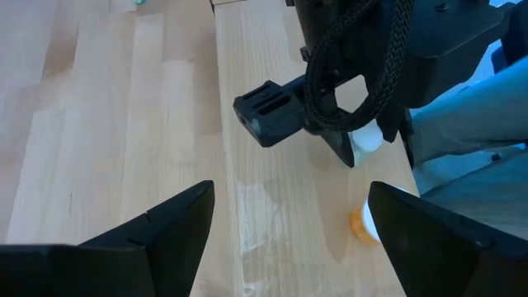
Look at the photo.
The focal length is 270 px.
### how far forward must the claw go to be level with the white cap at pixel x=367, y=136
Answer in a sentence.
Measured along the approach axis, the fingertips are short of the white cap at pixel x=367, y=136 by 12.6 centimeters.

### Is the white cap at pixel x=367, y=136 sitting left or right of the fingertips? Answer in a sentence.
To line up with the white cap at pixel x=367, y=136, the gripper must shift right.

